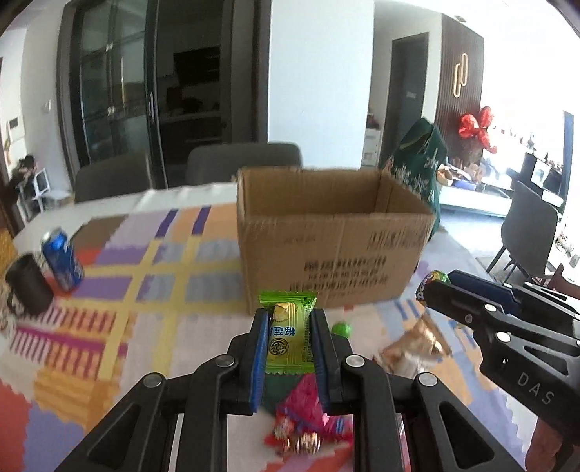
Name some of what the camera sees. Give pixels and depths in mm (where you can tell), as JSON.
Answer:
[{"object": "gold-wrapped candy", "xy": [307, 445], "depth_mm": 158}, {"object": "black mug", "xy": [29, 283]}, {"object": "blue can", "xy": [62, 258]}, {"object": "tan packet", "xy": [414, 345], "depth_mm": 236}, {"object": "pink packet", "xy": [303, 399], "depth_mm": 191}, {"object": "open cardboard box", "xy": [331, 246], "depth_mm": 249}]

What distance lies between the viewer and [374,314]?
312 mm

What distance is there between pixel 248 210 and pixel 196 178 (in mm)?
429

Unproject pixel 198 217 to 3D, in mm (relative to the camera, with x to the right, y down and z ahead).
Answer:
(-208, -43, 523)

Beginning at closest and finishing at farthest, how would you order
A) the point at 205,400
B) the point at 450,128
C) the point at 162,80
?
the point at 205,400 < the point at 450,128 < the point at 162,80

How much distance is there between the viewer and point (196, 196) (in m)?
0.62

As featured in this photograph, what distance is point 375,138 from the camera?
3.27 metres

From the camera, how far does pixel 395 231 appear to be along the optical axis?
25.0 centimetres

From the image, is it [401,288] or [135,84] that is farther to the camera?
[135,84]

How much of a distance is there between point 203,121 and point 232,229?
3.07m

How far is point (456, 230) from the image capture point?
2.02m

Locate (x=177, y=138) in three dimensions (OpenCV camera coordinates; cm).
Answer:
(-157.7, -140.5, 296.0)

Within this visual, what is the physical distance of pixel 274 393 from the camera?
0.21 meters

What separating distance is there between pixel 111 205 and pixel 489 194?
10.536 feet

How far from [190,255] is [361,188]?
1.042 ft

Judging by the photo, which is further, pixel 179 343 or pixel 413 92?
pixel 413 92

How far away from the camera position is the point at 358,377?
6.8 cm

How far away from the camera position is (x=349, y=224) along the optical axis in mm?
235
